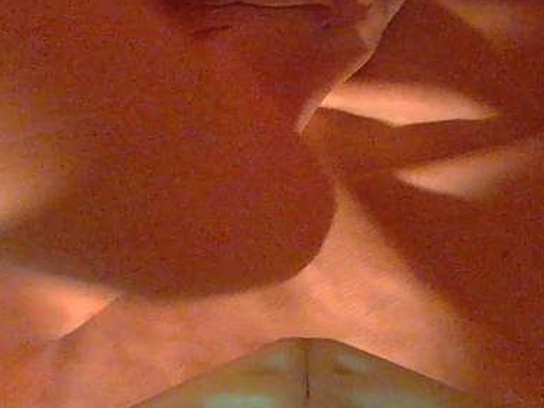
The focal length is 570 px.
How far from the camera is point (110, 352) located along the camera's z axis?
168 mm

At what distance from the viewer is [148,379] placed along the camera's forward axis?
16.4cm

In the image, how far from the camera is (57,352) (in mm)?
171

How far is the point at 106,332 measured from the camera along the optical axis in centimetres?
17.1

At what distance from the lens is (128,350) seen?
0.550 ft

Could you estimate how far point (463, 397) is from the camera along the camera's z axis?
0.235ft

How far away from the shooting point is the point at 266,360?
3.33 inches

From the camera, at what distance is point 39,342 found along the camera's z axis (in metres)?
0.17

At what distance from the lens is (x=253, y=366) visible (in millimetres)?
83
